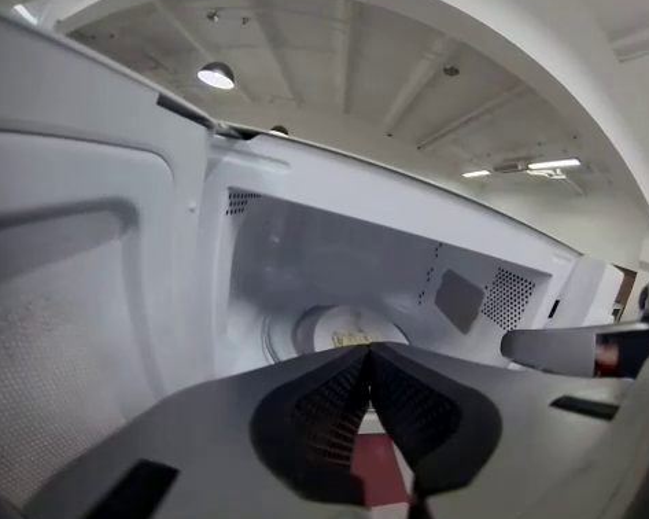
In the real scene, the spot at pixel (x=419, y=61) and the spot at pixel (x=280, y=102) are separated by 3413 mm, point to point.
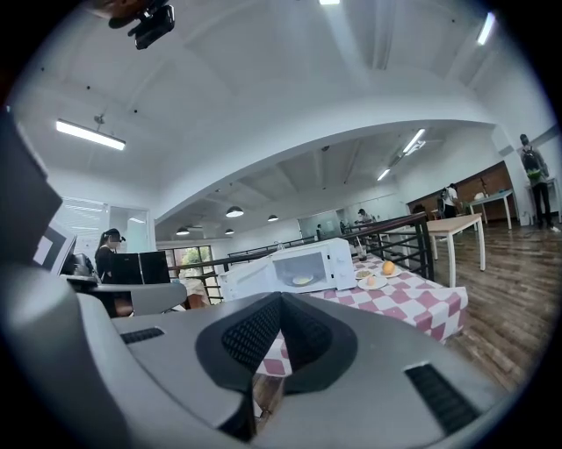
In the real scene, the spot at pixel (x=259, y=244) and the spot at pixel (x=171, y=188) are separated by 4153 mm, point to point.
